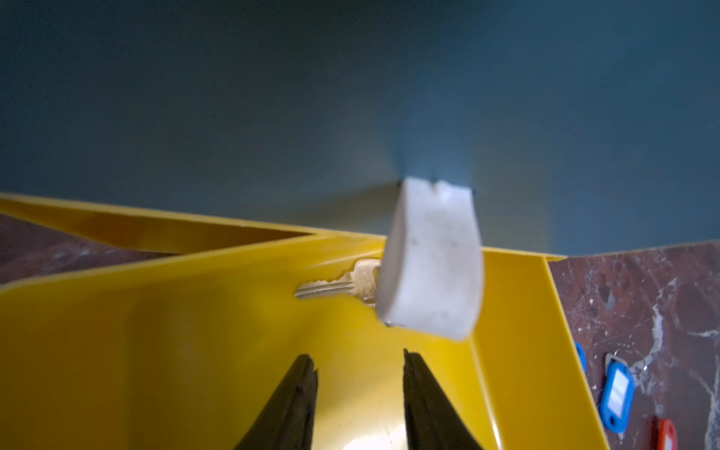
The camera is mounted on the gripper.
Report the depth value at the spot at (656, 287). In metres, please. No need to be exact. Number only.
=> 0.25
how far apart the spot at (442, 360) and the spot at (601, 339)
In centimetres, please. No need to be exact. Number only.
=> 16
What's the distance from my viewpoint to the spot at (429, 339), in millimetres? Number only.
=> 150
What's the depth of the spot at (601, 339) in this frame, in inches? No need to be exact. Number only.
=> 8
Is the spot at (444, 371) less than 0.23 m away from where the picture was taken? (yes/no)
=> yes
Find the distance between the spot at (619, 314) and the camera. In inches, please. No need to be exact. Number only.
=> 9
